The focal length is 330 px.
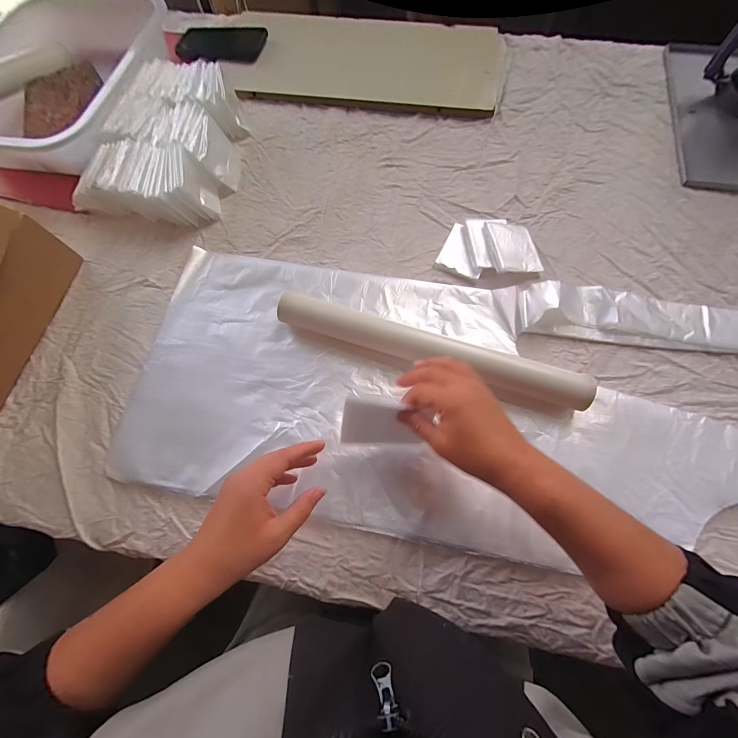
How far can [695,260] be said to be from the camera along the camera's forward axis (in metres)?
0.442

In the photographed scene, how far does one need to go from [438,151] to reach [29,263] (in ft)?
1.904

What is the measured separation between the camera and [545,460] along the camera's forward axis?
26.0 centimetres

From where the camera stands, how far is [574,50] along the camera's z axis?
59.9 cm

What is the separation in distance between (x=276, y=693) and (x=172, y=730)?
2.12 inches

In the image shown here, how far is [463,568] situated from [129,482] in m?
0.365

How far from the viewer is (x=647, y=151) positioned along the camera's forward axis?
513mm

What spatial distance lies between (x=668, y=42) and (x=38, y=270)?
106.7 centimetres

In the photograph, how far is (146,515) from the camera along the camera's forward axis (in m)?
0.358

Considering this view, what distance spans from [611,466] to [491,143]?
50.2cm

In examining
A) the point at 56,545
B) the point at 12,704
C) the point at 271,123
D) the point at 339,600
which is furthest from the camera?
the point at 271,123

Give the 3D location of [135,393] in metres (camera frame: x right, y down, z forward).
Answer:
(-0.280, 0.029, 0.398)

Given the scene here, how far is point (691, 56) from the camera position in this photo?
568 millimetres

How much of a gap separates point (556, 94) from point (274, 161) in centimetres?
48.6

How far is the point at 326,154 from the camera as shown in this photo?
535mm

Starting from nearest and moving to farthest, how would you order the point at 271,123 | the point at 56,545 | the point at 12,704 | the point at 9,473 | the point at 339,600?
the point at 12,704 < the point at 339,600 < the point at 9,473 < the point at 56,545 < the point at 271,123

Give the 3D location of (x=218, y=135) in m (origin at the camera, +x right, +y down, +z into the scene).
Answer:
(-0.224, -0.348, 0.494)

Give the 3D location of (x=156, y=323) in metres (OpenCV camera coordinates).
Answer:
(-0.277, -0.059, 0.432)

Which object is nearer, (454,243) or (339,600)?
(339,600)

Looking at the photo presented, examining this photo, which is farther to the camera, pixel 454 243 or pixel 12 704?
pixel 454 243

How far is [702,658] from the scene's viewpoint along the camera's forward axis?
193mm

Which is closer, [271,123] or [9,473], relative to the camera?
[9,473]

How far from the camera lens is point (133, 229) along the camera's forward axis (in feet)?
1.596
